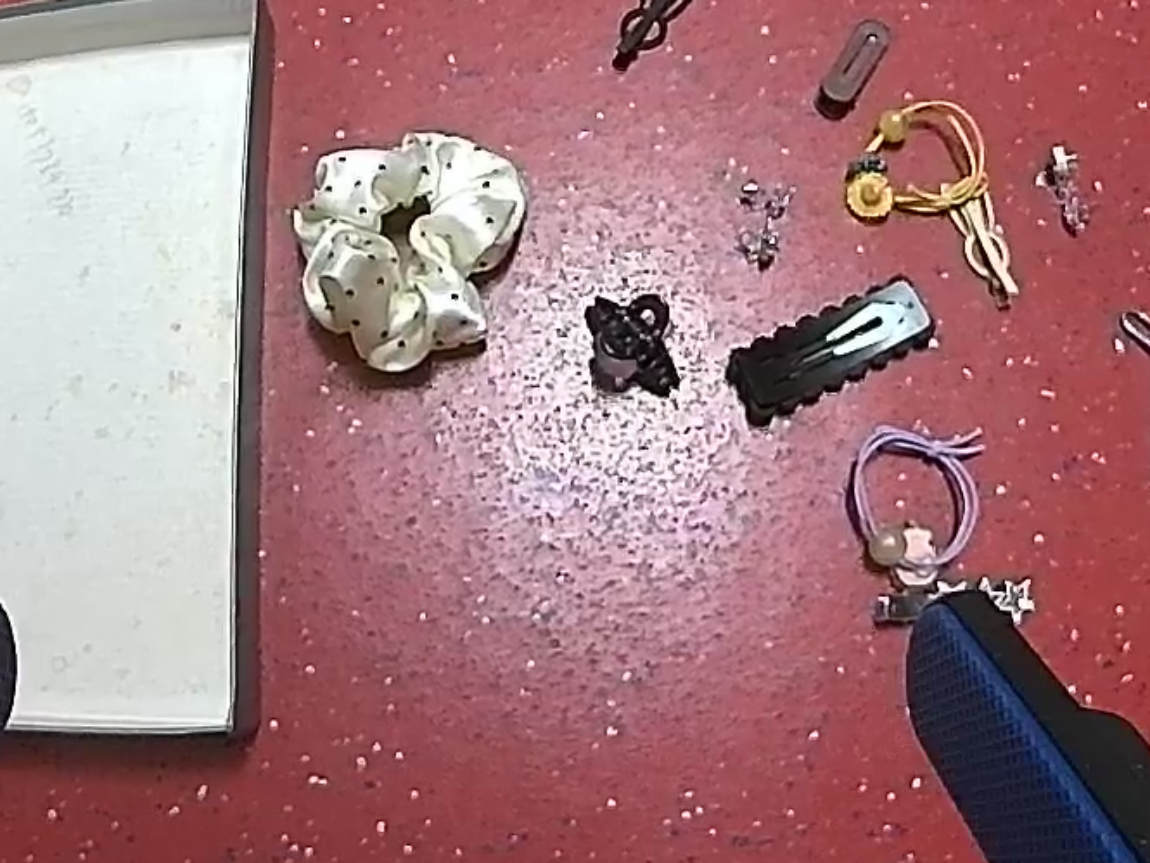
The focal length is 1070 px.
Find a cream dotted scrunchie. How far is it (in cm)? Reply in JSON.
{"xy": [400, 301], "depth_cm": 36.7}
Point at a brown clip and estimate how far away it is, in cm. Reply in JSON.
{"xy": [870, 37], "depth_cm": 43.2}
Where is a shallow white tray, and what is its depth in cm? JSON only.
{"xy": [6, 388], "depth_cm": 39.3}
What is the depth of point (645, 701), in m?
0.337
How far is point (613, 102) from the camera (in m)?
0.428
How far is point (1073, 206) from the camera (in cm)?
39.5
